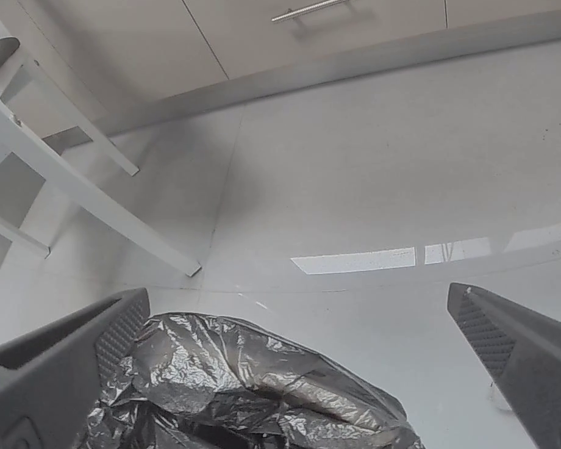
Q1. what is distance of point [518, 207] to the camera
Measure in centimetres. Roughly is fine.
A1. 39 cm

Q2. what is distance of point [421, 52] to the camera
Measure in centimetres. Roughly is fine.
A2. 56 cm

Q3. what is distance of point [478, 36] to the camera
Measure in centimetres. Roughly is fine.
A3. 50 cm

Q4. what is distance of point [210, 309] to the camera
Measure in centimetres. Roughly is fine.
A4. 52 cm

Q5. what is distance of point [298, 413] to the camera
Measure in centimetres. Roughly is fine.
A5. 17 cm

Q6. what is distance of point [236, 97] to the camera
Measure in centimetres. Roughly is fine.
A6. 74 cm

